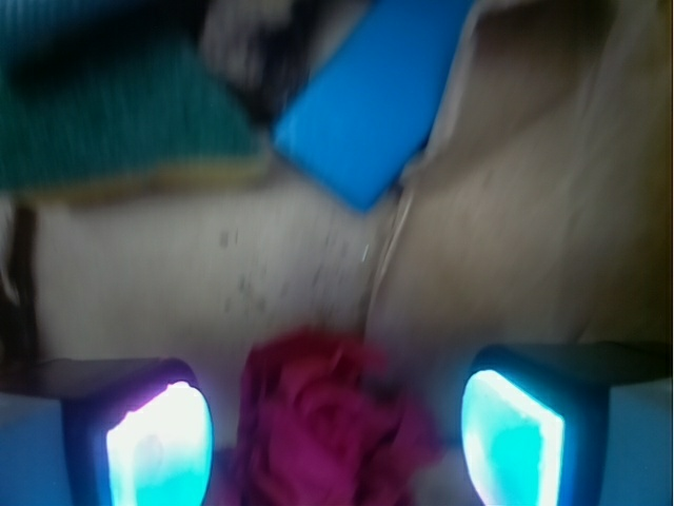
### Depth check: is the spot at (372, 64) in front of the spot at (209, 386) from the camera's point of view?
Yes.

### Depth check: is the spot at (303, 108) in front of the spot at (437, 251) from the camera's point of view?
Yes.

### Guess how far the spot at (92, 135) is from the lens.
Roughly 2.6 inches.

### need distance the spot at (92, 135) to the spot at (620, 97)
Roughly 5.0 inches.

### Please tell me the depth of the spot at (620, 97) as seen from the camera.
Roughly 3.3 inches.

### Measure the spot at (303, 108) to the spot at (209, 386), straight line.
Roughly 3.3 inches.

